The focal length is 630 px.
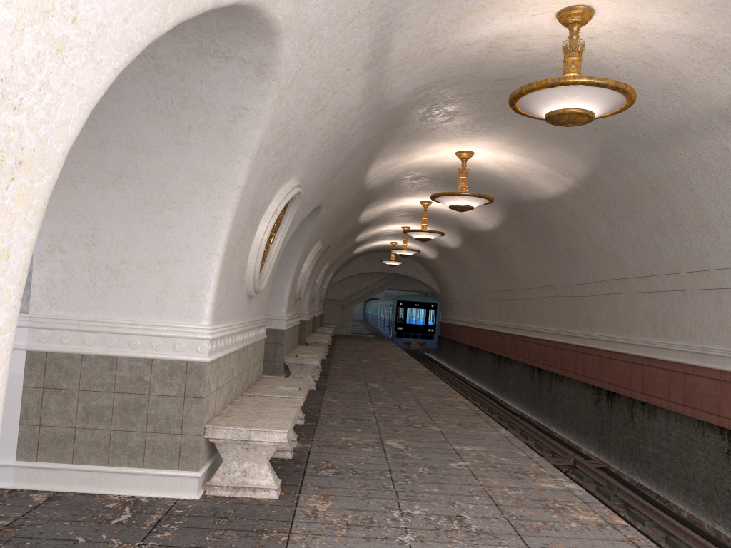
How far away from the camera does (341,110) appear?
5.69 metres

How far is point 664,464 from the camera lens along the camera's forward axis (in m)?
9.07

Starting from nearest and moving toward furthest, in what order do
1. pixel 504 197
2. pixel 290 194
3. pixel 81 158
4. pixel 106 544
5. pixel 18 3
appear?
pixel 18 3
pixel 106 544
pixel 81 158
pixel 290 194
pixel 504 197

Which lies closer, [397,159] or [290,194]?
[290,194]

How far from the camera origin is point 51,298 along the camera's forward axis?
14.9 ft

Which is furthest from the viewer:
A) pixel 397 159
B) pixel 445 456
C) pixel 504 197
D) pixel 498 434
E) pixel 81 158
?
pixel 504 197

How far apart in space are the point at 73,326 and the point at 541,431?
11.3 meters

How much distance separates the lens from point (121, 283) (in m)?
4.57

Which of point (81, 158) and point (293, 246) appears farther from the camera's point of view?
point (293, 246)

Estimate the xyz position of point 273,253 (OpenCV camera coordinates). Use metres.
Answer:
(-0.97, -0.22, 6.73)

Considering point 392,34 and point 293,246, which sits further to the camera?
point 293,246

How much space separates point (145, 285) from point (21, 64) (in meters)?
3.15

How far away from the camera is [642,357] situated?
32.0 ft

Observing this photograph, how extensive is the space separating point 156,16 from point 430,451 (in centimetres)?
534

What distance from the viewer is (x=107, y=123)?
414 cm

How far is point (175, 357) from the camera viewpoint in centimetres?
453

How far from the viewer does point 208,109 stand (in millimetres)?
4025

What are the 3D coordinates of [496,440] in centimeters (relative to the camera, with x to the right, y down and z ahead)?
(152, 193, 734)

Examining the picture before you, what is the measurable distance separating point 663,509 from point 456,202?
16.9 feet

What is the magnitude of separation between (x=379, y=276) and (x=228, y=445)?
2559cm

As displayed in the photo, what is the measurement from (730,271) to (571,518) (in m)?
4.27

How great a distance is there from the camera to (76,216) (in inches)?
177

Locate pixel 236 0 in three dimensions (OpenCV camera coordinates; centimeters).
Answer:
(-54, -115, 266)
